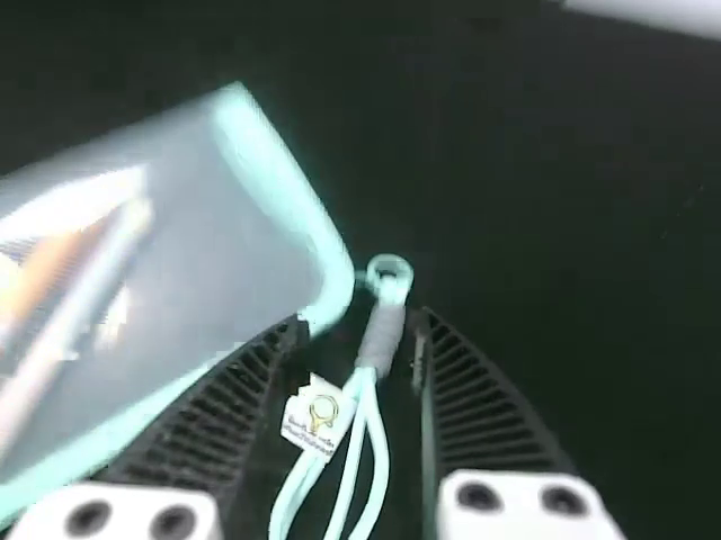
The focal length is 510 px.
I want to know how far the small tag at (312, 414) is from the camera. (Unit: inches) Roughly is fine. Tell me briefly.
The distance between the lens and the small tag at (312, 414) is 9 in.
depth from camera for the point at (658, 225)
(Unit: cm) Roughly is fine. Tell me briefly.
The distance between the lens and the point at (658, 225) is 29 cm.
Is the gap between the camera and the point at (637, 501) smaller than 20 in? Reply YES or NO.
YES
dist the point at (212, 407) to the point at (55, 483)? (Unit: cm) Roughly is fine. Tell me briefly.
Between the point at (212, 407) and the point at (55, 483), the distance is 15 cm.
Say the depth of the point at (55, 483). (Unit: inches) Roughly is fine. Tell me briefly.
Relative to the camera, the point at (55, 483) sits at a depth of 8 in.
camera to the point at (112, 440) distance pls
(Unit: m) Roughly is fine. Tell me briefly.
In camera coordinates, the point at (112, 440) has a depth of 0.22 m.
